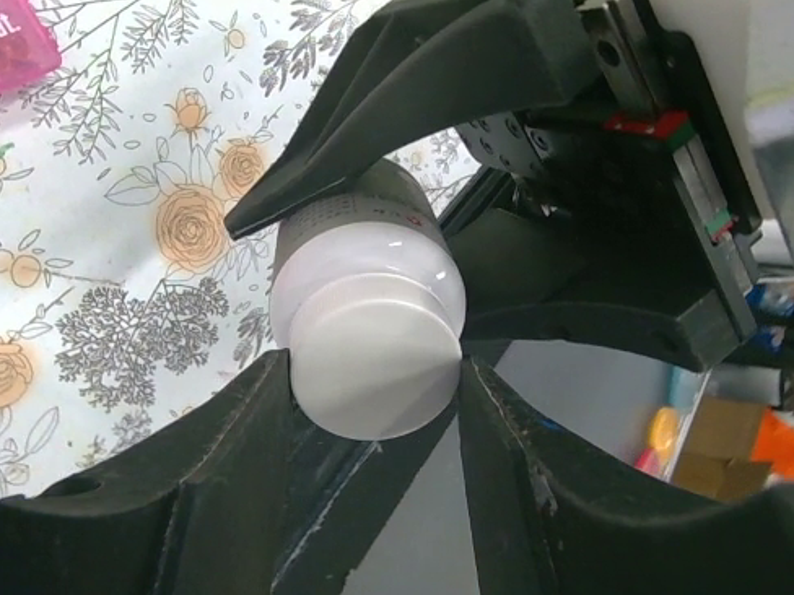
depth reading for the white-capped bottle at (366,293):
14 centimeters.
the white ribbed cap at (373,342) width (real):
4 centimeters.
